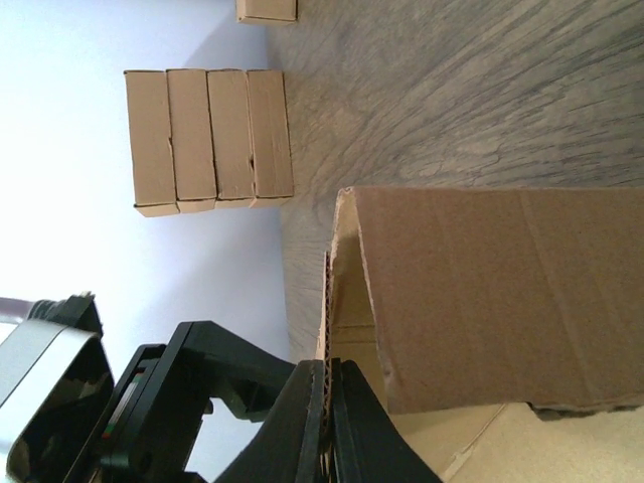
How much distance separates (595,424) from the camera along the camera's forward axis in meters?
0.13

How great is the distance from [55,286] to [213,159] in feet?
1.13

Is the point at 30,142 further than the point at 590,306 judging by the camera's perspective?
Yes

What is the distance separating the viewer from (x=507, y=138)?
172 millimetres

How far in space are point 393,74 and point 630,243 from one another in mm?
206

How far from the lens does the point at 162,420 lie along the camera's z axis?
0.17 m

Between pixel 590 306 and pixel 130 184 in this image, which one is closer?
pixel 590 306

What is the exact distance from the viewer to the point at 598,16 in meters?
0.13

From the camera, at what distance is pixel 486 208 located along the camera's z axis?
92 mm

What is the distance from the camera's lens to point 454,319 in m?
0.08

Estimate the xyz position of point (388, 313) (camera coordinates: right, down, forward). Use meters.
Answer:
(0.013, 0.014, 0.075)

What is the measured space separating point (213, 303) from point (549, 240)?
65.9cm

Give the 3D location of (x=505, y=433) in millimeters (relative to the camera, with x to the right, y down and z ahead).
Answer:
(77, 79, 161)

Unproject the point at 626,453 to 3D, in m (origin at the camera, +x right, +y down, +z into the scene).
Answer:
(0.097, 0.067, 0.123)

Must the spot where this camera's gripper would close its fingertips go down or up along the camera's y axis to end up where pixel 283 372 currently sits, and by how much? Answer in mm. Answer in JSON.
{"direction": "down", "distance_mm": 25}

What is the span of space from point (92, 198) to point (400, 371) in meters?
0.70

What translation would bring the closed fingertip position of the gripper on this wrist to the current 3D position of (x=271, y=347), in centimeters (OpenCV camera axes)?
(-9.1, 16.1, 62.6)

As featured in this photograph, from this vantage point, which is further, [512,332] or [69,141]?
[69,141]

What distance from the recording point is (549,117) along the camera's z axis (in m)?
0.15

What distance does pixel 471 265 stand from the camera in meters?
0.08

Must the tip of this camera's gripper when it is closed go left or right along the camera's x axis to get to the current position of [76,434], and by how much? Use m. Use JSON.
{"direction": "left", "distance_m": 0.091}

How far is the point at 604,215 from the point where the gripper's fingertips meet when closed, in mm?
79

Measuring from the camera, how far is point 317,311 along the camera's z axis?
0.49 metres

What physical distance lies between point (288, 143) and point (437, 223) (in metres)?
0.49

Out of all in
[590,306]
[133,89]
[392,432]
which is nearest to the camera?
[392,432]

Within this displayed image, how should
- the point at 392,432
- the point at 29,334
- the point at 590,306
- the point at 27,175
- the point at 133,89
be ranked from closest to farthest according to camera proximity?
the point at 392,432 < the point at 590,306 < the point at 29,334 < the point at 133,89 < the point at 27,175

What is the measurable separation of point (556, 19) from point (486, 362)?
0.14 meters
